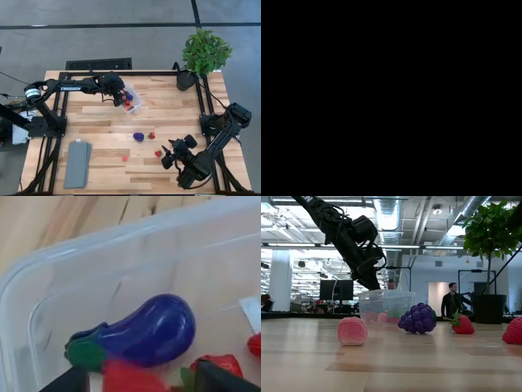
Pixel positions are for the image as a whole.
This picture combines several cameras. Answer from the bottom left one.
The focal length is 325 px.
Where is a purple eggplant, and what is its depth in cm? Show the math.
Pixel: (146, 332)
Edges: (122, 320), (144, 367)
Size in the image = √((144 − 122)² + (367 − 320)²) = 52 px
Actual size ≈ 2.9 cm
Depth = focal length × actual size / size in the image = 325 × 2.9 / 52 = 18.1 cm
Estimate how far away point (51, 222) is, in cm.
24.3
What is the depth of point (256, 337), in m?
0.188
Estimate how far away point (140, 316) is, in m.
0.181
